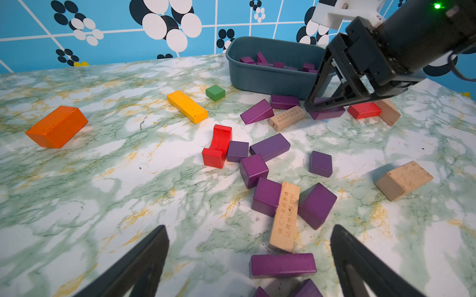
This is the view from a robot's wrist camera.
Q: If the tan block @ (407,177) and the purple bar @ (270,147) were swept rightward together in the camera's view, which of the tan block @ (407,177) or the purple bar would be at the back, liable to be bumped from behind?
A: the purple bar
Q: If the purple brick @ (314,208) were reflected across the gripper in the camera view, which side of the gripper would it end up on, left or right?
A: left
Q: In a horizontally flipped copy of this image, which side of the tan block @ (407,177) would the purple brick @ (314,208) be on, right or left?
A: right
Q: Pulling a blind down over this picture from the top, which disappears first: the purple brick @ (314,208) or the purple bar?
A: the purple bar
